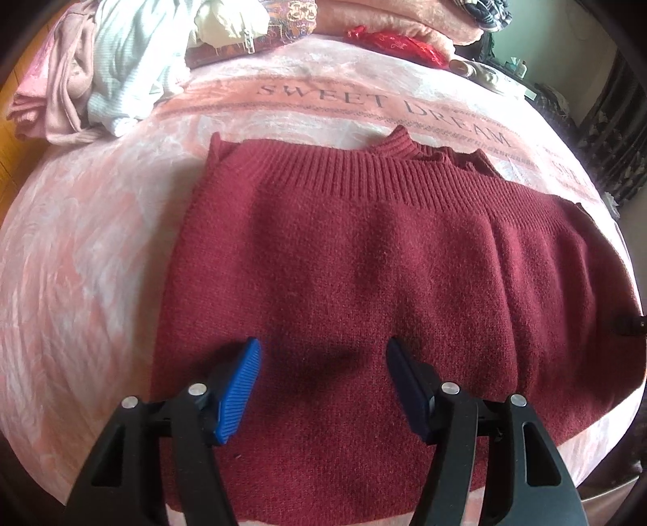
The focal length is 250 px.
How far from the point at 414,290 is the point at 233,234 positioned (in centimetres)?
11.3

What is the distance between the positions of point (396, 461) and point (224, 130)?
1.110 feet

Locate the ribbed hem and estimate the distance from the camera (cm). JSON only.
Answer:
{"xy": [364, 174], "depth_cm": 18.2}

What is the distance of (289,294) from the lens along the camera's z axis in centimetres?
13.3

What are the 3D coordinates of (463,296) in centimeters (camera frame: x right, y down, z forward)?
(8.8, 1.3, 13.8)

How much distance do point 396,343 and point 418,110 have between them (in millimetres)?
344

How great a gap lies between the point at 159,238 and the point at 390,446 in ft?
0.730

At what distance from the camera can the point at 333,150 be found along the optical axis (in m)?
0.197

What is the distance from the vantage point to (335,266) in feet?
0.467

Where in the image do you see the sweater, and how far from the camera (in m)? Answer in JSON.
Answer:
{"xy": [364, 263], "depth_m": 0.145}

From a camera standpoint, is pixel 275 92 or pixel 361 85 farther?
pixel 361 85

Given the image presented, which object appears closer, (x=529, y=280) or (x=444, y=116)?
(x=529, y=280)

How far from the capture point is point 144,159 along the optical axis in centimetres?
22.1

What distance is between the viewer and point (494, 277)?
14.4 centimetres

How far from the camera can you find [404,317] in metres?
0.133

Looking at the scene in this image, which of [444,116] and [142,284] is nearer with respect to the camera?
[142,284]

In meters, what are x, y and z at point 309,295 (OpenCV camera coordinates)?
(-0.007, 0.011, 0.133)

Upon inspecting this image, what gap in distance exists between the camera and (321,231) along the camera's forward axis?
0.497 ft

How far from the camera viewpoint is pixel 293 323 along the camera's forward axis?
0.128 m

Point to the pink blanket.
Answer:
(81,243)
